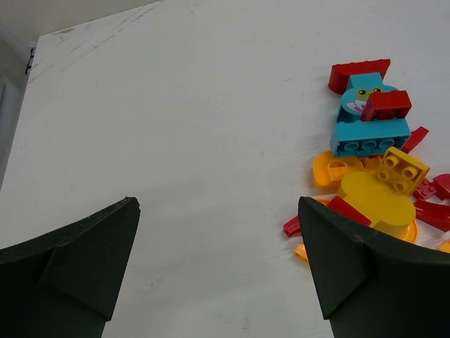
(1) To pick up the small translucent red lego @ [389, 105], how wide is it across, in cm? Answer in JSON.
Solution: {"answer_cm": 2.4}
(2) What's the as-the-crow-flies distance from the teal face block @ [360, 139] to the red block @ [338, 204], in cm? Answer in JSON.
Solution: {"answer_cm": 7.5}
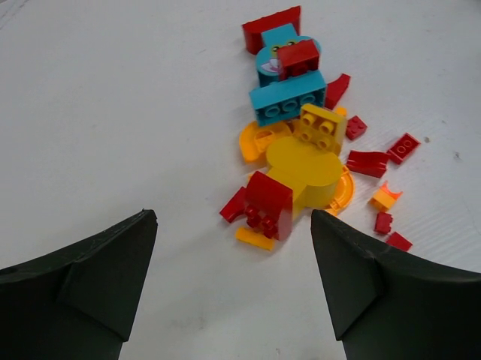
(3) To pick up the red lego @ [406, 144], how wide is it across, in cm? Answer in JSON.
Solution: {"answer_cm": 1.5}
(4) What's the as-the-crow-flies distance from the teal face block @ [278, 101] to the red lego @ [406, 144], in cm? Answer in JSON.
Solution: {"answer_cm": 11.9}
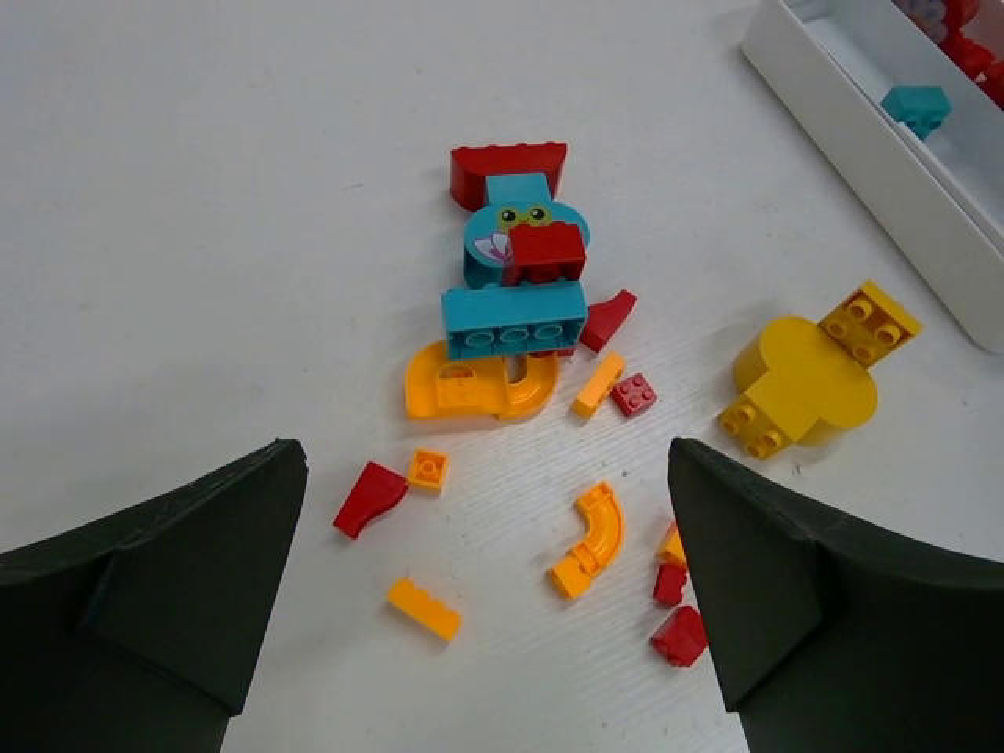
(5) To pick up the small red plastic brick @ [378, 490], how wide is it across, in cm? Answer in JSON.
Solution: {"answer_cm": 1.8}
(6) What's the as-the-crow-flies distance from the small red plastic brick @ [378, 490] to the small red block @ [632, 392], in cm? Answer in JSON.
Solution: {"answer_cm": 12.9}
